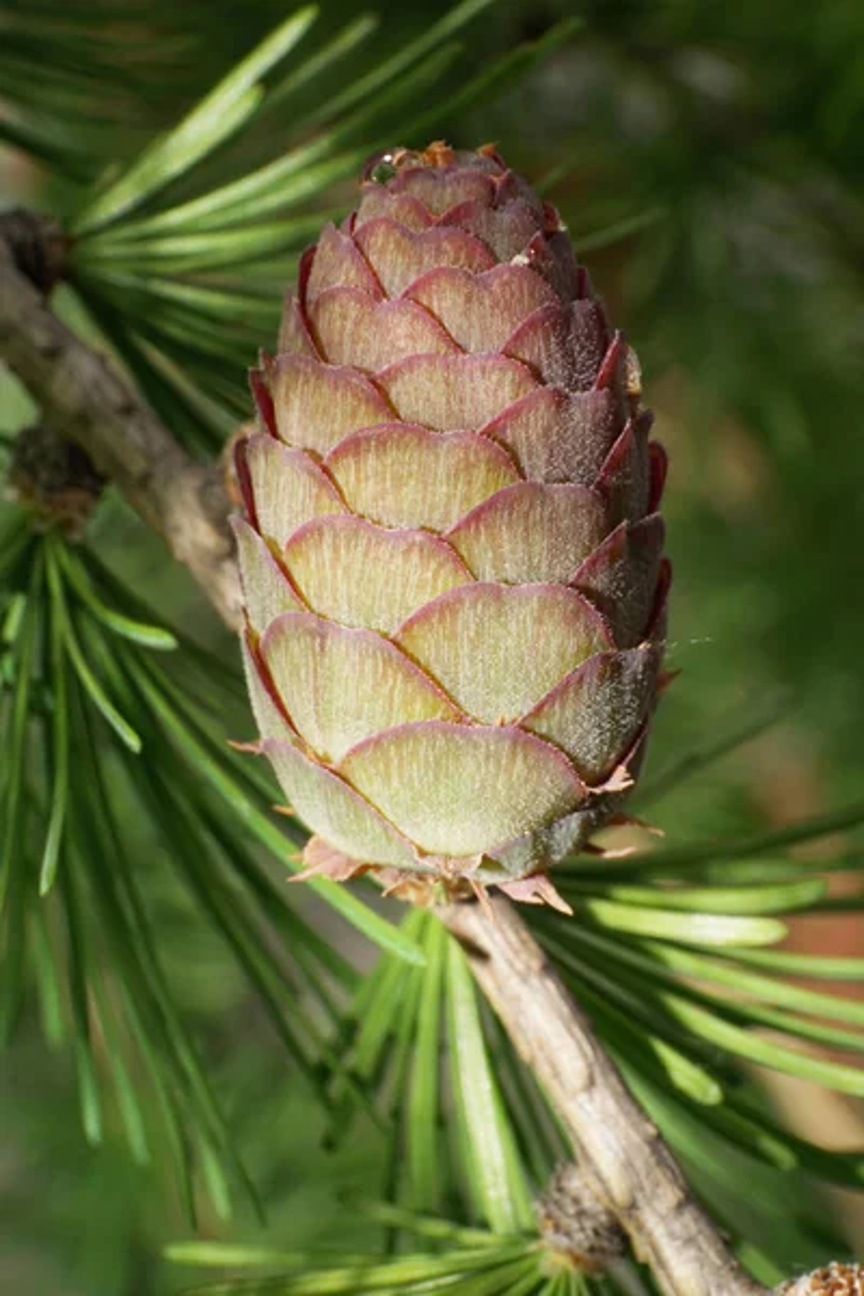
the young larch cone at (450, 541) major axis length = 1.2 inches
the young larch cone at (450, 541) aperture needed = 0.6 inches
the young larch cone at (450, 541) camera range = 3.1 inches
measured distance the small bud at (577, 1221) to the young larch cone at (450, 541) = 1.4 inches
